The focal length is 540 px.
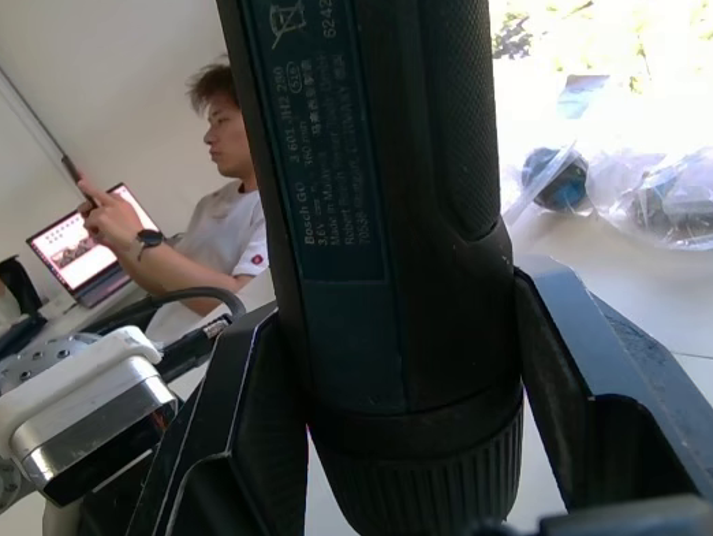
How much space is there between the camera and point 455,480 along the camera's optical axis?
0.270 feet

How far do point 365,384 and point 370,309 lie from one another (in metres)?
0.01

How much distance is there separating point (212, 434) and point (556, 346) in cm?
4.3

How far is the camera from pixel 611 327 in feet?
0.22

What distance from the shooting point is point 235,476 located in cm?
6.1

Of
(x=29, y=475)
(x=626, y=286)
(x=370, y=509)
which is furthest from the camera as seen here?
(x=626, y=286)

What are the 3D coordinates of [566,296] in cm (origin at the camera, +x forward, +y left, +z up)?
(7.4, -2.9, -0.4)

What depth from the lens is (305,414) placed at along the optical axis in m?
0.09

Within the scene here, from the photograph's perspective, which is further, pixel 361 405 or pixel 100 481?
pixel 100 481

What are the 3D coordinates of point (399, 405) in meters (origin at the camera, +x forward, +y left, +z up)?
(0.077, -0.006, -0.020)

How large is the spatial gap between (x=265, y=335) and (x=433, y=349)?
25 millimetres

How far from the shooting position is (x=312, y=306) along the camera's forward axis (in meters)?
0.07

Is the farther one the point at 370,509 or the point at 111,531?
the point at 111,531

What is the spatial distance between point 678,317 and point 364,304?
278 mm

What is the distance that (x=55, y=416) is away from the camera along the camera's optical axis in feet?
0.57

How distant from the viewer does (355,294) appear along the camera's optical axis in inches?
2.82

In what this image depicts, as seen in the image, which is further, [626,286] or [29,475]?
[626,286]

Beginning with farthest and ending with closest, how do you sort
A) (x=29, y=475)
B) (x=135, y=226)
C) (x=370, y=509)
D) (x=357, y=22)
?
(x=135, y=226) → (x=29, y=475) → (x=370, y=509) → (x=357, y=22)

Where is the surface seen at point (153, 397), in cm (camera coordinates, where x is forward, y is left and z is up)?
(18.0, 6.9, -4.4)

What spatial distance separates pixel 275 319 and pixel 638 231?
1.050 feet

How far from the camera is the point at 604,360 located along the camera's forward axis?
0.204 feet

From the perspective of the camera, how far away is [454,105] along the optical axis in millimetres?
65
